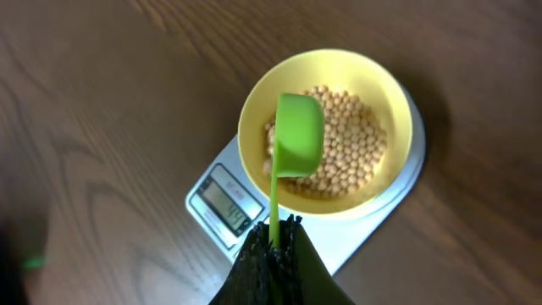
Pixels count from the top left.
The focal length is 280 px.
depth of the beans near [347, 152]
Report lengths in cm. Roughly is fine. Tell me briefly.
Somewhere near 22 centimeters.

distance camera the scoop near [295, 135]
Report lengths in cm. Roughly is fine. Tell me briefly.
Maybe 12 centimeters.

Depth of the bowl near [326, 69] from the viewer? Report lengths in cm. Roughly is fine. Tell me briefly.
Roughly 21 centimeters.

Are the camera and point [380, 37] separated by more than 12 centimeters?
Yes.

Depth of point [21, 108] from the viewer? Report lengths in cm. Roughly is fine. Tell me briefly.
42 centimeters.

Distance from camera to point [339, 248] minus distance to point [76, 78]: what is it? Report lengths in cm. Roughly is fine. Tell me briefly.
-17 centimeters.

